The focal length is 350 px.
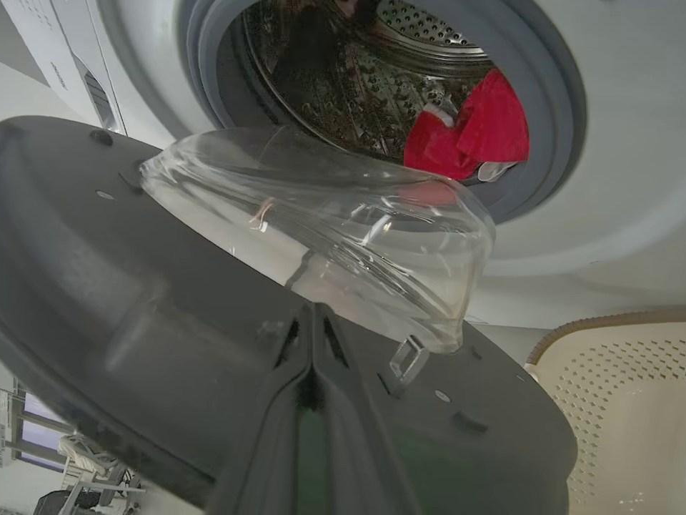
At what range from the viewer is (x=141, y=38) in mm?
261

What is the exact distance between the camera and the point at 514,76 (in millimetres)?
207

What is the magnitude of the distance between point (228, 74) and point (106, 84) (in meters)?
0.122

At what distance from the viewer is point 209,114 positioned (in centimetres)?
33.0

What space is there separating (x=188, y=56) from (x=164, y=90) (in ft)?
0.190

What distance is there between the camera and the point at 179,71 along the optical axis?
28.8 cm

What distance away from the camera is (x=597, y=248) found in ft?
1.119

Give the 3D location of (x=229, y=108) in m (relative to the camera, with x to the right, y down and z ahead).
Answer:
(-0.111, -0.147, 0.332)

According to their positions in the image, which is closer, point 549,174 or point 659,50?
point 659,50

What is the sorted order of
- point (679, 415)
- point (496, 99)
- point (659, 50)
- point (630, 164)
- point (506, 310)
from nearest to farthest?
point (659, 50), point (630, 164), point (496, 99), point (679, 415), point (506, 310)

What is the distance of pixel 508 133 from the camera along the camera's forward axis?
353 mm

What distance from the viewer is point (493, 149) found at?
377 millimetres

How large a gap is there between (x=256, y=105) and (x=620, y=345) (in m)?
0.495

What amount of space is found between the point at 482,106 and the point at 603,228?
16.2cm

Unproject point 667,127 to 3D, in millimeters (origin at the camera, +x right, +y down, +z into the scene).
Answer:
(178, -71, 206)

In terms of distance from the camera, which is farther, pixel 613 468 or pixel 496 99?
pixel 613 468

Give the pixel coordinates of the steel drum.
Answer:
(366,86)

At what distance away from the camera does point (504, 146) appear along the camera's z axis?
1.186 ft
